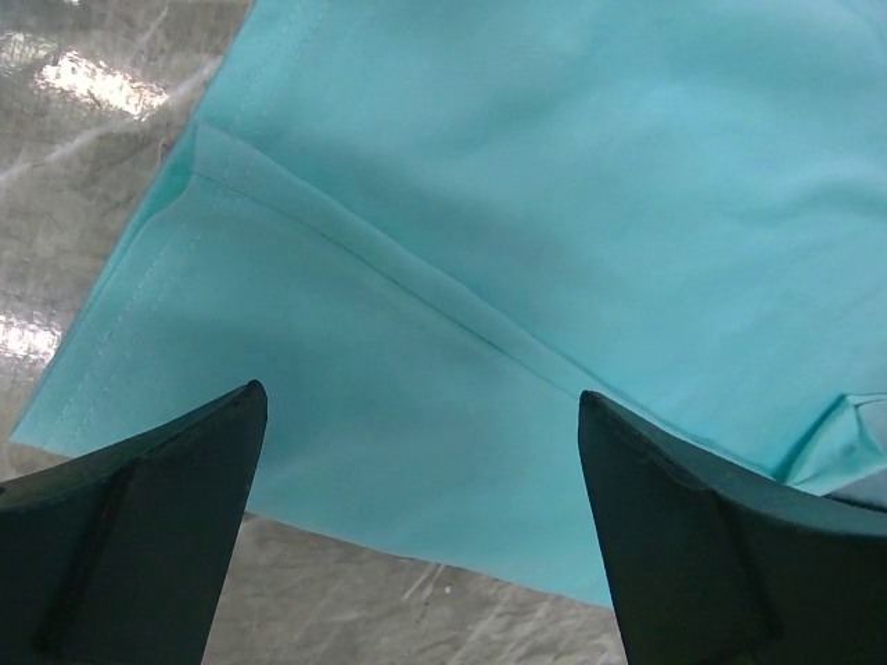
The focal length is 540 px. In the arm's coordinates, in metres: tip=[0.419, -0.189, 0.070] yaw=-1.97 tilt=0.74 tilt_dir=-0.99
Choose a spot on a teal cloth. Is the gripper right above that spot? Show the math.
Teal cloth: at (445, 218)
Going straight down, the gripper lands at: (357, 346)
Error right in the image ≈ 0.034 m
Error up in the image ≈ 0.046 m
Image right, in the arm's axes = (cos(yaw), sin(yaw)) = (cos(-1.97), sin(-1.97)) = (-0.389, -0.921)
Image up, in the arm's axes = (-sin(yaw), cos(yaw)) = (0.921, -0.389)
Move = error right · image right + error up · image up = 0.034 · (-0.389, -0.921) + 0.046 · (0.921, -0.389) = (0.029, -0.049) m
New position = tip + move = (0.419, -0.189) + (0.029, -0.049) = (0.448, -0.238) m
Distance to move = √(0.029² + (-0.049)²) = 0.057 m
Lined up (within 0.02 m)? 0.057 ≥ 0.02, so no
